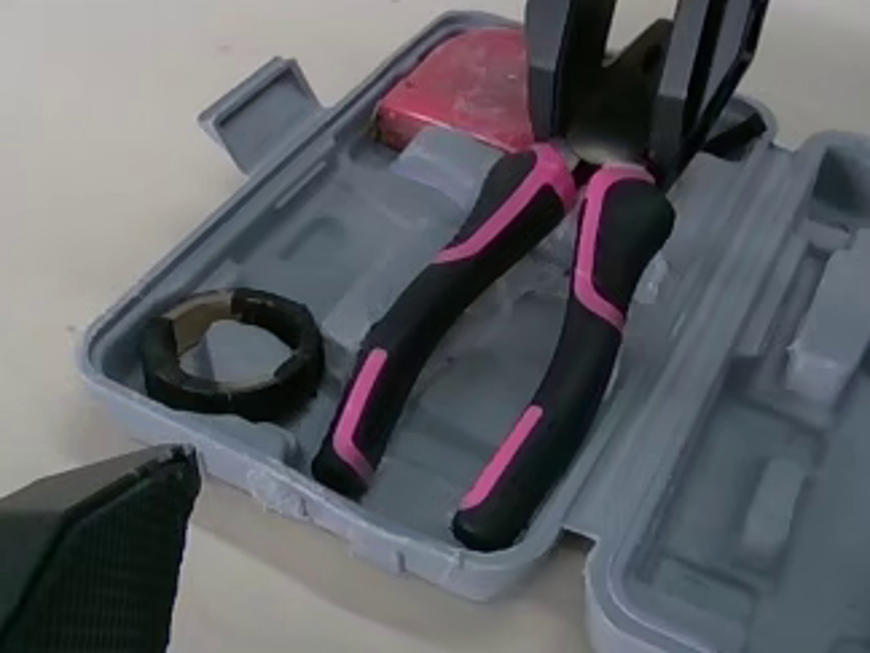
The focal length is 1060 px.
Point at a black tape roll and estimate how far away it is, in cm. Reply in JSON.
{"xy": [272, 396], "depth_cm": 24.6}
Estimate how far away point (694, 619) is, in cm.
20.6
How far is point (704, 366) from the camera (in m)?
0.255
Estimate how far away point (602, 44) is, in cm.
29.6
